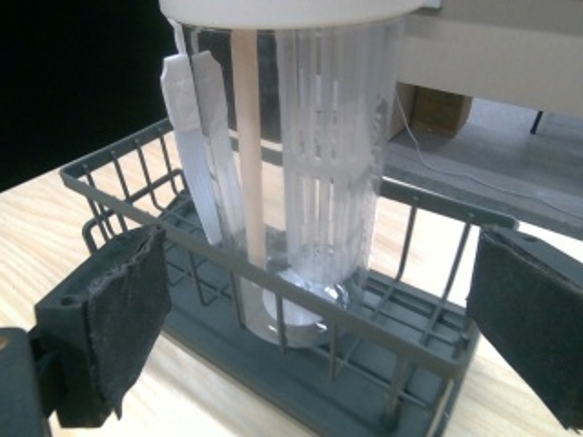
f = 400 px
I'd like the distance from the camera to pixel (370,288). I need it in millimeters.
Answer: Pixel (370,288) sits about 228 mm away.
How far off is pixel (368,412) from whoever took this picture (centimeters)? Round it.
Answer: Close to 20 cm.
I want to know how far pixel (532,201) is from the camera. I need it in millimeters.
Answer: 1532 mm or so.
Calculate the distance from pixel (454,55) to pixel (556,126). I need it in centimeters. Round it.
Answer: Approximately 95 cm.
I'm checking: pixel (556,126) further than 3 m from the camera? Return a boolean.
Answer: false
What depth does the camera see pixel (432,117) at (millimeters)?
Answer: Maybe 1935 mm.
